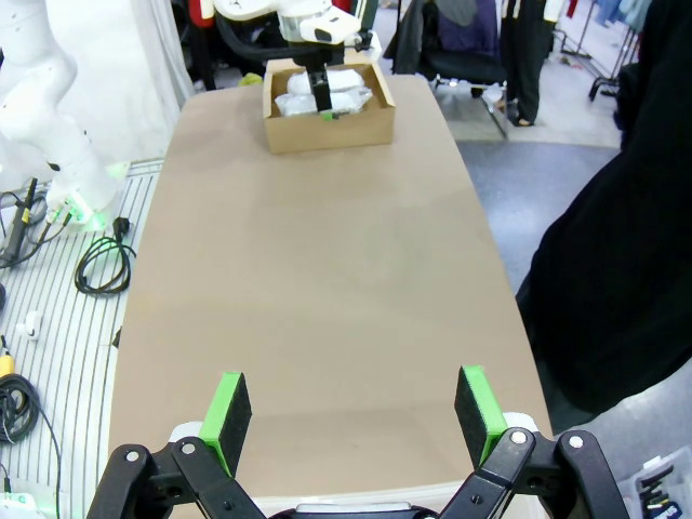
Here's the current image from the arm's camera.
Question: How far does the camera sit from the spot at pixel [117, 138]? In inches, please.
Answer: 70.6

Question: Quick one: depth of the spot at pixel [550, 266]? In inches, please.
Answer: 24.5

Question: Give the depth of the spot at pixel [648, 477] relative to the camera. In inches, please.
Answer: 40.0

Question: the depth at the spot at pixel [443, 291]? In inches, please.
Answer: 22.3

